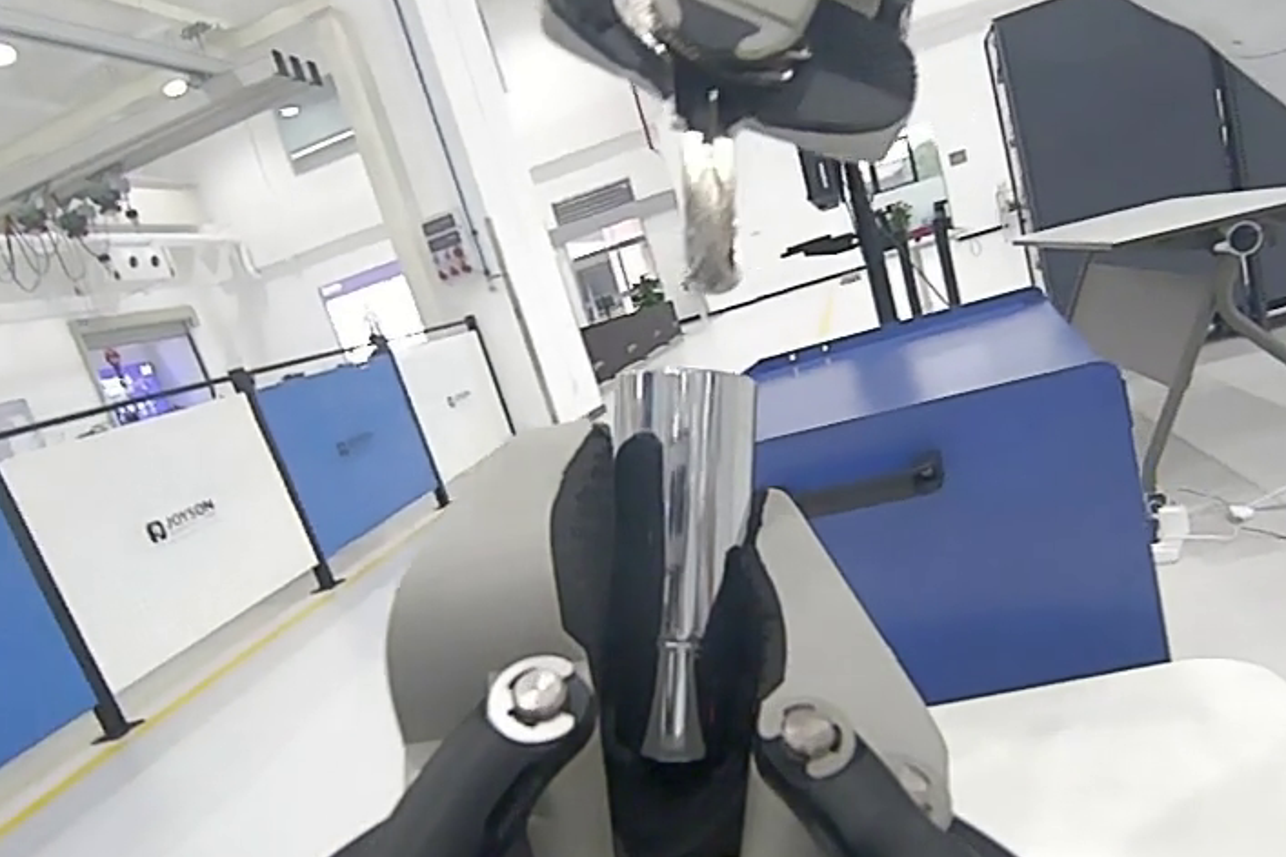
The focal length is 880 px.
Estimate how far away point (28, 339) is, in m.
5.283
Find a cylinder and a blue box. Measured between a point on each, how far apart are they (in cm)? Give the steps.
Cylinder: at (699, 417), depth ≈ 11.3 cm
Blue box: at (1004, 570), depth ≈ 66.1 cm
Gap across the image ≈ 24.8 cm
Depth gap = 66.1 − 11.3 = 54.8 cm
Total distance = √(gap across the image² + depth gap²) = √(24.8² + 54.8²) = 60.2 cm
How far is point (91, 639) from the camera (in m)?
3.262
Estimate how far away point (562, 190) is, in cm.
706.6
